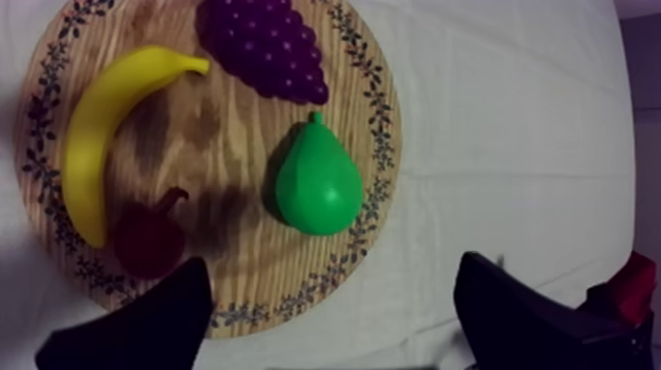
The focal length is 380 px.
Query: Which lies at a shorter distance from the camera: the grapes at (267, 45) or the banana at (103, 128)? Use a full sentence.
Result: Weighing the grapes at (267, 45) against the banana at (103, 128) for camera distance, the nearer is the banana.
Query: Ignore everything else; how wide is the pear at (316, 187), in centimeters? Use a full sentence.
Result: A gripper closing on the pear at (316, 187) needs an opening of about 6.5 centimeters.
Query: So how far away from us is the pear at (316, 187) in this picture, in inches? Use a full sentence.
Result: Seen from the camera, the pear at (316, 187) lies at a depth of 10.3 inches.
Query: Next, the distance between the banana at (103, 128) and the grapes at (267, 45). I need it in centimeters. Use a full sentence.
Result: The Euclidean distance from the banana at (103, 128) to the grapes at (267, 45) measures 12.5 centimeters.
